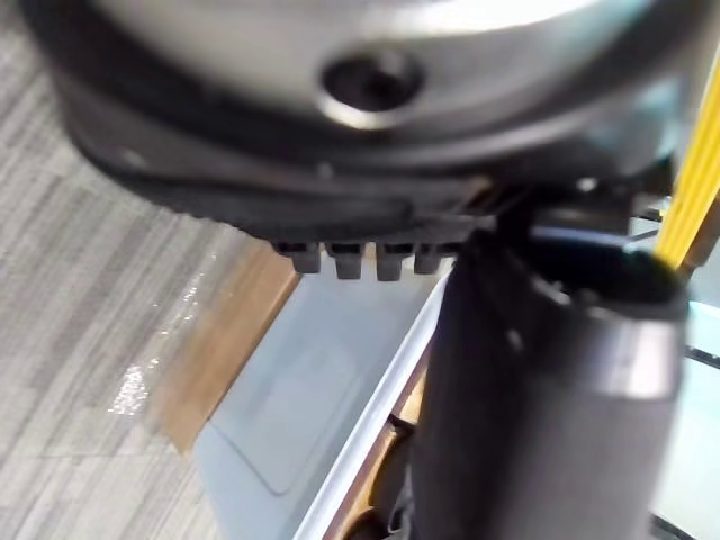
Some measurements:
The depth of the point at (132, 38) is 4.0 centimetres.
From where the picture was taken, the point at (619, 259) is about 4.8 centimetres away.
Relative to the camera, the point at (266, 448) sits at a depth of 53.7 centimetres.
The point at (281, 291) sits 65.9 centimetres from the camera.
As for the point at (431, 261) and the point at (389, 145), the farther away is the point at (431, 261).
The range from the camera to the point at (23, 254) is 55.6 centimetres.
